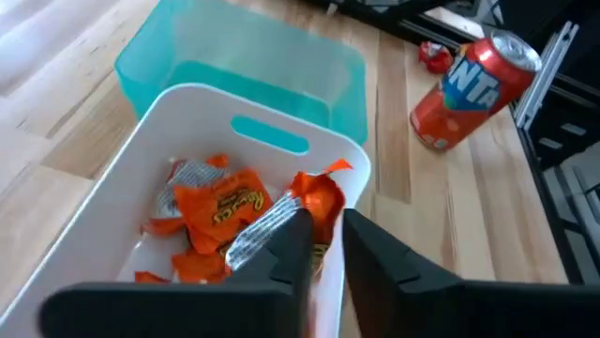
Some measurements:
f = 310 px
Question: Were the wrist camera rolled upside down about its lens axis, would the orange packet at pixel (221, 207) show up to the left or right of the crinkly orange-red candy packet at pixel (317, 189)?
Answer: right

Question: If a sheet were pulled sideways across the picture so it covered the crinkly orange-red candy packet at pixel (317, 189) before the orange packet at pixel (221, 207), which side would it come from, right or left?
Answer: right

